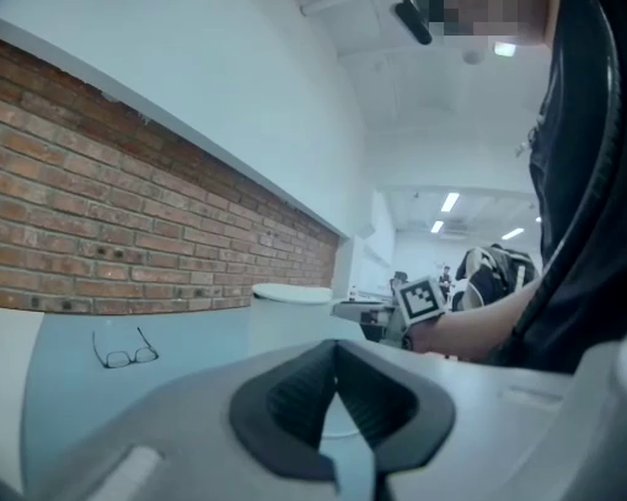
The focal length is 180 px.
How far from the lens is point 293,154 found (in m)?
1.00

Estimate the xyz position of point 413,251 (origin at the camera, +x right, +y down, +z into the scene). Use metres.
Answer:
(2.895, 0.018, 4.940)

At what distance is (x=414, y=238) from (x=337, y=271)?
4.04m

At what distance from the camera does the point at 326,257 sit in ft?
6.08

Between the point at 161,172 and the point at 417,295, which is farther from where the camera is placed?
the point at 161,172

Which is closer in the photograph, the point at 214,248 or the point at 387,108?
the point at 214,248

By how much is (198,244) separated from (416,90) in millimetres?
2608

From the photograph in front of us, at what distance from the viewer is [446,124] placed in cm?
169.4

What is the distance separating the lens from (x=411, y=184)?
6.028ft

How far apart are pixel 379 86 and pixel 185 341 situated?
2.57 metres

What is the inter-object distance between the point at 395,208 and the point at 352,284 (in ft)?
10.47

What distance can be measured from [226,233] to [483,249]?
1.23 m

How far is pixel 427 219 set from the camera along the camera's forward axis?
15.095 feet

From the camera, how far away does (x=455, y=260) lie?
434.7 cm

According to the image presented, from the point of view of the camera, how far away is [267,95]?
0.75 metres

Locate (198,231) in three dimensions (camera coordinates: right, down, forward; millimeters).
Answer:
(-485, -80, 718)

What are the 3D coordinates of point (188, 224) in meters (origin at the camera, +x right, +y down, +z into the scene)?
(-0.505, -0.106, 0.674)

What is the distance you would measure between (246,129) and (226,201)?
339 millimetres

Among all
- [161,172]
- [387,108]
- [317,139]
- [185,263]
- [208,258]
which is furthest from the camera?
[387,108]

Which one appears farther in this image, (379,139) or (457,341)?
(379,139)

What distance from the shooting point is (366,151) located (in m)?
2.12

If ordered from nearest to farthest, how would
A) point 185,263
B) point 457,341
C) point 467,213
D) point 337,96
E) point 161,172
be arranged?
point 457,341
point 161,172
point 185,263
point 337,96
point 467,213

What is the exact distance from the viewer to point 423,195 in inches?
137.77
